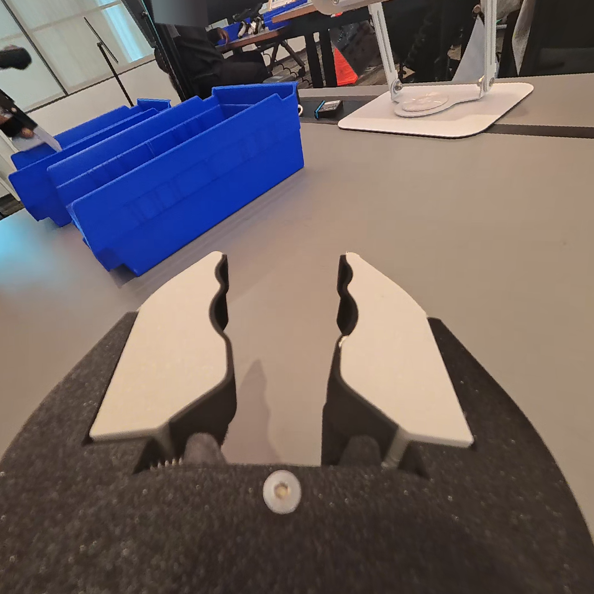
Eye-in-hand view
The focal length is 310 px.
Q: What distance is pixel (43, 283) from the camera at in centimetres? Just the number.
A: 38.6
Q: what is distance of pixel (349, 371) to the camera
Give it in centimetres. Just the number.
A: 7.6
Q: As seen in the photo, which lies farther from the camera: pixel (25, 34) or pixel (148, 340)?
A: pixel (25, 34)
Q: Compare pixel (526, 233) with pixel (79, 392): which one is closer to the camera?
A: pixel (79, 392)
